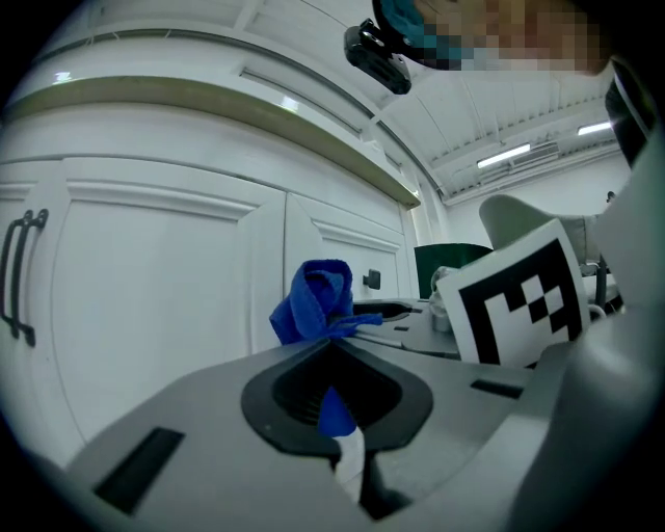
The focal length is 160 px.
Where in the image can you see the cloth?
(317, 296)

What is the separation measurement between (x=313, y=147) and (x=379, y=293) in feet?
0.90

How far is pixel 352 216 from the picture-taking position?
0.804ft

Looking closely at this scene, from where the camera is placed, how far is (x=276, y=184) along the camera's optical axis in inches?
6.83

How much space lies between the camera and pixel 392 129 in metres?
1.92

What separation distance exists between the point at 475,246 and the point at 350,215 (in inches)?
24.61

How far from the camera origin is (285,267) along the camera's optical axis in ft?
0.54

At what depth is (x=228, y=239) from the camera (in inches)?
5.36

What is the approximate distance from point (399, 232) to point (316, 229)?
0.24m

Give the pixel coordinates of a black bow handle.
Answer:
(20,270)

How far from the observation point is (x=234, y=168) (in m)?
0.14

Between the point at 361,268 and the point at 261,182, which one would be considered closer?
the point at 261,182

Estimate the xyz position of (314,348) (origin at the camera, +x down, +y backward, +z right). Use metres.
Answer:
(0.052, -0.088, -0.011)

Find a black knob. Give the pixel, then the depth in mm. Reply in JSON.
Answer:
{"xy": [372, 278], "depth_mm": 236}

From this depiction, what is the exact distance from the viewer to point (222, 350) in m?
0.12

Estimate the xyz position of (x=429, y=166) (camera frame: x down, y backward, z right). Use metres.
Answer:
(-2.048, -2.675, 2.074)

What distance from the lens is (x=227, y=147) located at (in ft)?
0.45

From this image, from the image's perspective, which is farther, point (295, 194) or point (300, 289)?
point (295, 194)

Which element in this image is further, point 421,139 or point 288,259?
point 421,139

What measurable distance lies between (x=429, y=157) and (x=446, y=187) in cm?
116.8
